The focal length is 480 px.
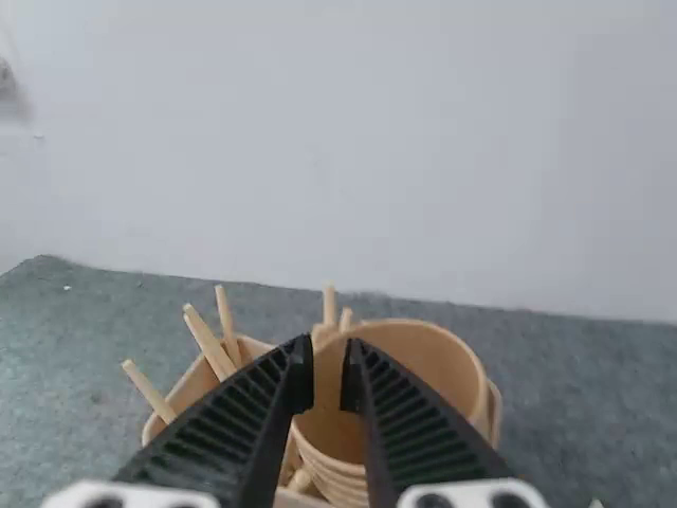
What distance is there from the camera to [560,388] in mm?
382

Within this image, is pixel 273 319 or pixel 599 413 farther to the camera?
pixel 273 319

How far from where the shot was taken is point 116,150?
1.759 feet

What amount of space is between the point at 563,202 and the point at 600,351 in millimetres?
131

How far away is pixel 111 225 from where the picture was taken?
0.617 meters

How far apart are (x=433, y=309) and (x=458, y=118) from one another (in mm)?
186

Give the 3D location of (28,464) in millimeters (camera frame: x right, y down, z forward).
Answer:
(-259, 169, 383)

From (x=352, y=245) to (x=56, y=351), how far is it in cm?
32.3

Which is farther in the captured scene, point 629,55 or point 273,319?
point 273,319

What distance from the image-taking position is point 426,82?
391 mm

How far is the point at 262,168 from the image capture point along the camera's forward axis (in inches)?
19.43

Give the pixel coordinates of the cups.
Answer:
(450,365)

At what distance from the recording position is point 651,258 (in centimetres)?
41.5

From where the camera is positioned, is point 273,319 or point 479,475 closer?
point 479,475

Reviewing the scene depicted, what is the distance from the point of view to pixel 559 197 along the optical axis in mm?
411

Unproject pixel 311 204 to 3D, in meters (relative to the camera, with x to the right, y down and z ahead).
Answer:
(-0.039, -0.053, 0.502)

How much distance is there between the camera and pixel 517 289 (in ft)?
1.572

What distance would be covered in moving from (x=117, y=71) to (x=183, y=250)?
0.720ft
